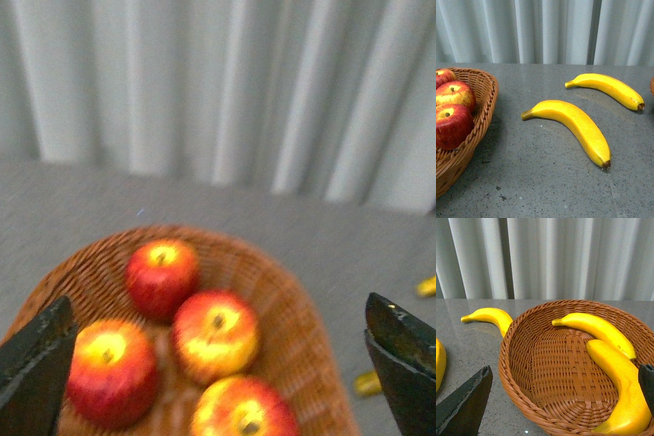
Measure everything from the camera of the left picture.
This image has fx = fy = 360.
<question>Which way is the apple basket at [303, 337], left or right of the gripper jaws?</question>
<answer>right</answer>
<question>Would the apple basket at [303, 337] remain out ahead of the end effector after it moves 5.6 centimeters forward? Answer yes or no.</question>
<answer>yes</answer>
